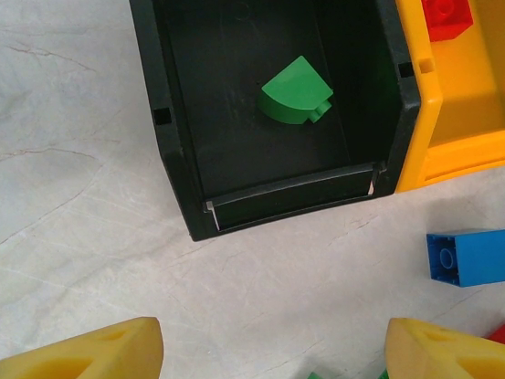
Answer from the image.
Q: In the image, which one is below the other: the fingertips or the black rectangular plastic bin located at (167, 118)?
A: the fingertips
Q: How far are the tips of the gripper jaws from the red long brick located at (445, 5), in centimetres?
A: 24.4 centimetres
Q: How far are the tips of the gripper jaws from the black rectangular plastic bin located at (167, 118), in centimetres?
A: 10.0 centimetres
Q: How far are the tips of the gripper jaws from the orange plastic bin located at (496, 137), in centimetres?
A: 18.6 centimetres
